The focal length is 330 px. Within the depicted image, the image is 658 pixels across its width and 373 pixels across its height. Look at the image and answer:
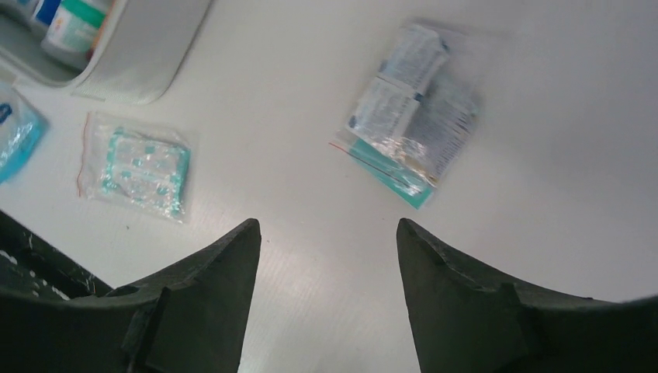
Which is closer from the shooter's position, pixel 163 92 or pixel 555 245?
pixel 555 245

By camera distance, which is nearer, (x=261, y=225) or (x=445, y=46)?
(x=445, y=46)

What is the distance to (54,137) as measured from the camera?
35.0cm

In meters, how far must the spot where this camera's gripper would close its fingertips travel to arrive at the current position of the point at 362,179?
0.146

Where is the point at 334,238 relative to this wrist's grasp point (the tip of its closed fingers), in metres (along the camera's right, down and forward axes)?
(0.004, 0.029, 0.150)

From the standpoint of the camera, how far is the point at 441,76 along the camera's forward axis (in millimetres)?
263

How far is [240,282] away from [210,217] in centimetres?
22.4

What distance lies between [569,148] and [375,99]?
15.5 centimetres

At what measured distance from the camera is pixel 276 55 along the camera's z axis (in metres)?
0.297

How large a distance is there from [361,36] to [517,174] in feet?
0.562

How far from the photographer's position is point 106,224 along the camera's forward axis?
0.346m

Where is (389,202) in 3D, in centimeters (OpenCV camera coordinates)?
(5.0, 1.3, 28.7)

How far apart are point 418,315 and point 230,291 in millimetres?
64

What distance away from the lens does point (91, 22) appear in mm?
281

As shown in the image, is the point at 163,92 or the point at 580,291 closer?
the point at 580,291

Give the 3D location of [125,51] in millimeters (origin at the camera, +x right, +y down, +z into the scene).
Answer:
(-160, -104, 255)

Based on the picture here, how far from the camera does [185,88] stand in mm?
317

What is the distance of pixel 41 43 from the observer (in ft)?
0.936

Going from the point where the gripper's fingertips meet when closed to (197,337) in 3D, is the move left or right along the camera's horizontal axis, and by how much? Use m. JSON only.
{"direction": "left", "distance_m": 0.030}

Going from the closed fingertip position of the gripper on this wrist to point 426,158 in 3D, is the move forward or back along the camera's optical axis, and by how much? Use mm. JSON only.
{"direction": "forward", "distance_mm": 119}

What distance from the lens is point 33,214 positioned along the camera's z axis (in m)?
0.364

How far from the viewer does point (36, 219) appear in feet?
1.193

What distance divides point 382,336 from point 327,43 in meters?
0.262

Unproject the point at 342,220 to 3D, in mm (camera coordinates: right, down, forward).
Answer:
(9, 30, 297)

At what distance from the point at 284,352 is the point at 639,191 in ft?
1.071
